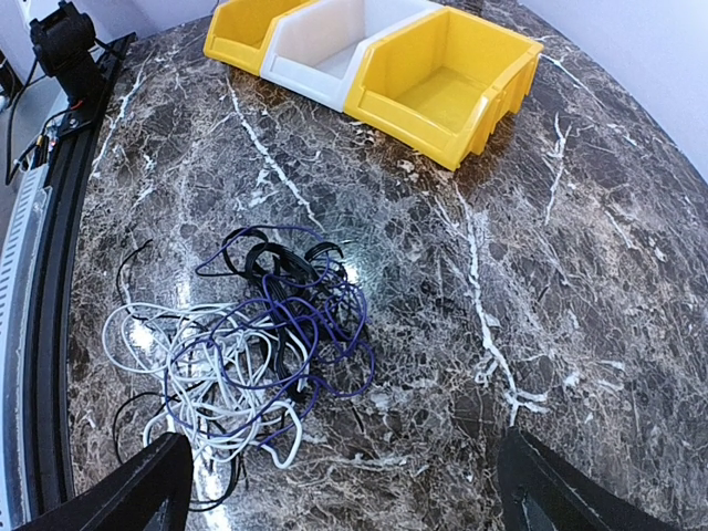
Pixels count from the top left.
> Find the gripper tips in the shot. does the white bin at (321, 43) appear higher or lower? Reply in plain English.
The white bin at (321, 43) is higher in the shot.
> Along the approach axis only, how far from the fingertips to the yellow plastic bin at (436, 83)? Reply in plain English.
Along where the gripper points, the separation between its tips and the yellow plastic bin at (436, 83) is 373 mm.
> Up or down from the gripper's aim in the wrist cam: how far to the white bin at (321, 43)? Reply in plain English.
For the arm to point straight at the white bin at (321, 43), its up/down shift in the gripper's own frame is 154 mm up.
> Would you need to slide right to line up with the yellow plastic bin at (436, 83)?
yes
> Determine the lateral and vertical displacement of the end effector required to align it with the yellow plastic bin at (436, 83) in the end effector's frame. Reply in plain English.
To line the gripper up with the yellow plastic bin at (436, 83) in its own frame, it should move 102 mm right and 107 mm up.
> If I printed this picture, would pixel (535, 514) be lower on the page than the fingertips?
Yes.
